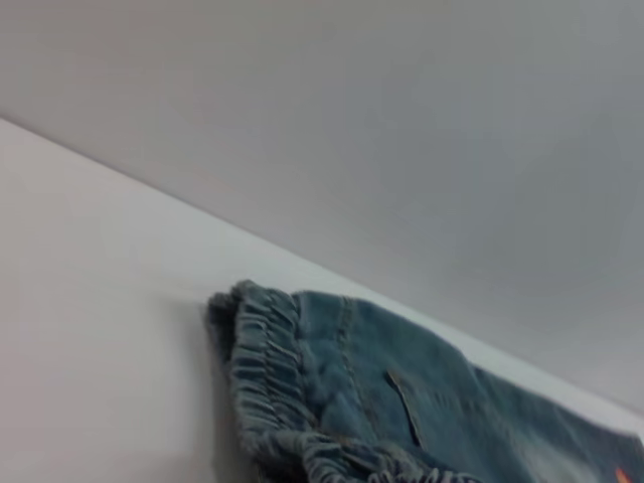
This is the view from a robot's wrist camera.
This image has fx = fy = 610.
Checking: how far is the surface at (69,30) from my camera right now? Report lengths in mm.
320 millimetres or so.
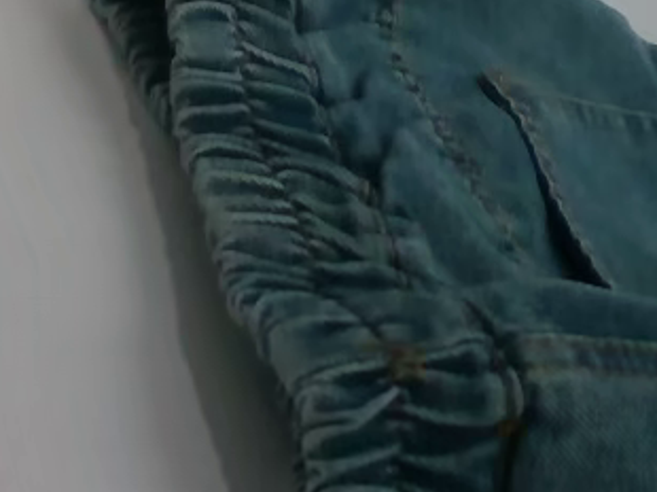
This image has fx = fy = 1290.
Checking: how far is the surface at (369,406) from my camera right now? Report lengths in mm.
210 millimetres or so.
